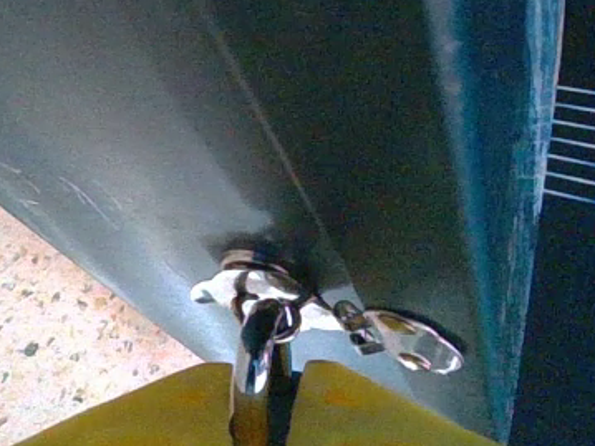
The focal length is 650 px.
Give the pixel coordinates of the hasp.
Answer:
[400,339]

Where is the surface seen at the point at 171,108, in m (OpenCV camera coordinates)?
(-0.014, -0.012, 0.069)

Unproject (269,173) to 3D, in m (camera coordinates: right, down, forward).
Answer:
(-0.003, -0.006, 0.074)

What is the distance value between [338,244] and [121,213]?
38 millimetres

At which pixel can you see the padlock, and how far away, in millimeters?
[252,388], 77 millimeters

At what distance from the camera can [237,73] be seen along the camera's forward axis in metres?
0.060

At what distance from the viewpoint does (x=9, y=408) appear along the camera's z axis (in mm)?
140

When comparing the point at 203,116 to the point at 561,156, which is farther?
the point at 561,156

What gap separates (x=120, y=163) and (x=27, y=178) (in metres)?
0.026

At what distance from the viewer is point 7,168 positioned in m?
0.102

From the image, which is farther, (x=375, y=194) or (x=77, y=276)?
(x=77, y=276)

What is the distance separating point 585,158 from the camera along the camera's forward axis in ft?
2.210

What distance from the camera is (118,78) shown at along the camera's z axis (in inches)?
2.63

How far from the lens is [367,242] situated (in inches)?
3.14

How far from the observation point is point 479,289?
0.083 m

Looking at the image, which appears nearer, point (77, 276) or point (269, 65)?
point (269, 65)

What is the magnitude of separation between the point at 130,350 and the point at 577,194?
1.969 ft

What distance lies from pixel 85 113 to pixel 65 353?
0.300 ft

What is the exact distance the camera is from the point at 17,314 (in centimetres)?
13.5
